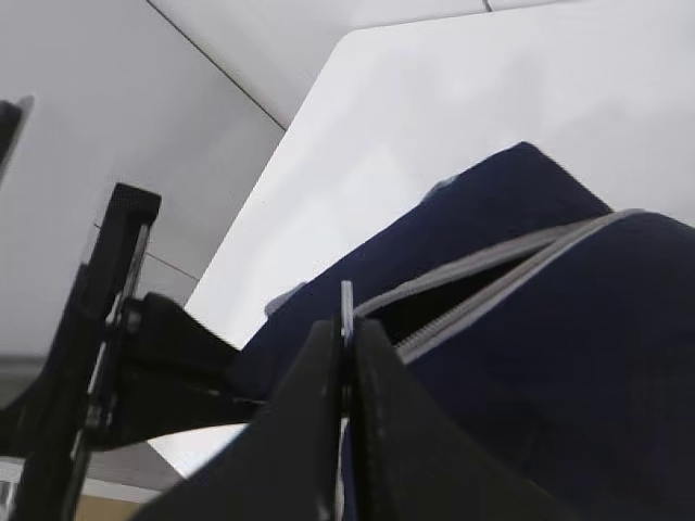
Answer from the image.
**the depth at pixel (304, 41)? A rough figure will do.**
Approx. 900 millimetres

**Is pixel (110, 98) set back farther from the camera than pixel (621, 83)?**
Yes

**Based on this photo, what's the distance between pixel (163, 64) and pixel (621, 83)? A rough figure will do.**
Approx. 868 millimetres

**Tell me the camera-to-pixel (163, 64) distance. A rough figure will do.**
Approx. 1063 millimetres

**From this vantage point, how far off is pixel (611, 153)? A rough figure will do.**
Approx. 458 millimetres

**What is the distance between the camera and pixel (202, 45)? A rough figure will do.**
Approx. 1085 millimetres

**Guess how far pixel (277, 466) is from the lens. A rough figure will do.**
Approx. 66 millimetres

